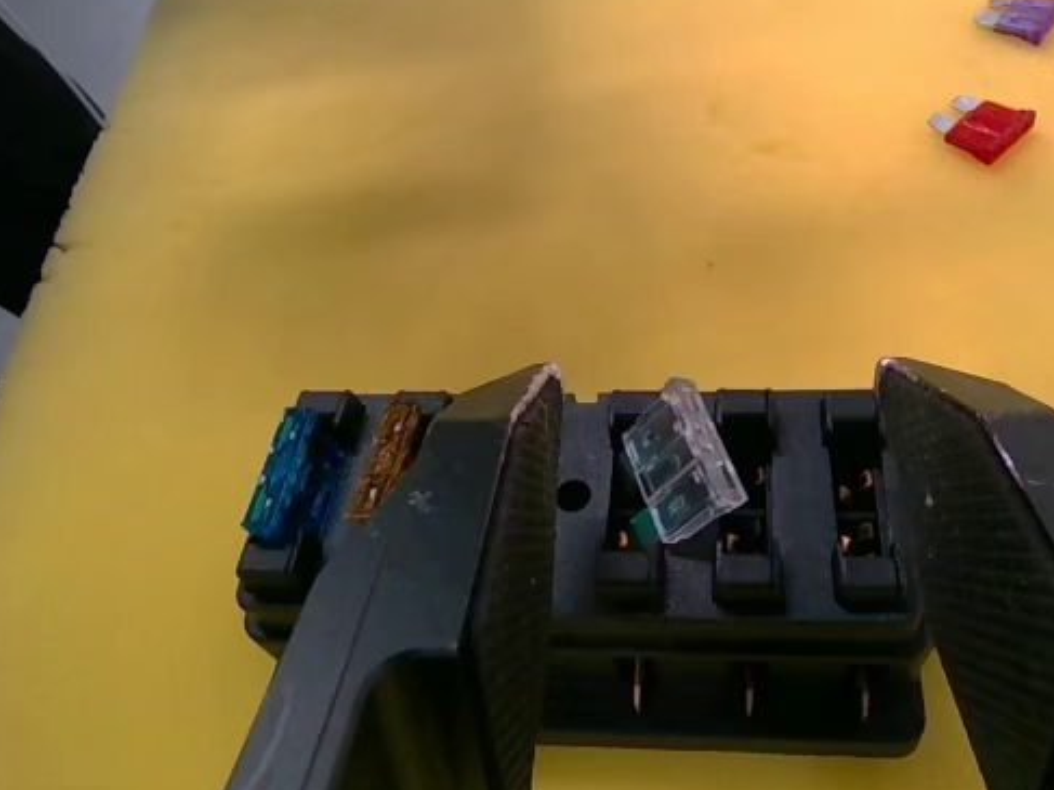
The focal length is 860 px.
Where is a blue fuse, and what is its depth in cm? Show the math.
Pixel: (293, 496)
Edge pixels: (276, 543), (324, 413)
Size in pixels = sqrt((324 - 276)**2 + (543 - 413)**2) = 139 px
Actual size ~ 2.0 cm
Depth = focal length * actual size / size in pixels = 860 * 2.0 / 139 = 12.4 cm
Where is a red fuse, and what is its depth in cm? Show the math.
Pixel: (990, 128)
Edge pixels: (932, 118), (1018, 139)
Size in pixels = sqrt((1018 - 932)**2 + (139 - 118)**2) = 89 px
Actual size ~ 2.0 cm
Depth = focal length * actual size / size in pixels = 860 * 2.0 / 89 = 19.3 cm
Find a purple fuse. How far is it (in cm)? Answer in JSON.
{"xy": [1024, 16], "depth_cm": 22.1}
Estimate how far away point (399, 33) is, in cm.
24.4
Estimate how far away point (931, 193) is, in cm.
18.7
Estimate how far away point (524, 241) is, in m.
0.188
